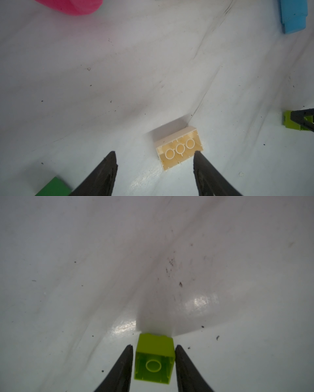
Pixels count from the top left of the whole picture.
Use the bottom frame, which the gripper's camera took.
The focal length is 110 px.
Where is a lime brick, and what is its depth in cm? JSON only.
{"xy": [155, 358], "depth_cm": 8.8}
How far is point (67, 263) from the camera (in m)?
0.091
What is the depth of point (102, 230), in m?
0.082
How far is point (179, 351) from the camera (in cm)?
8.5
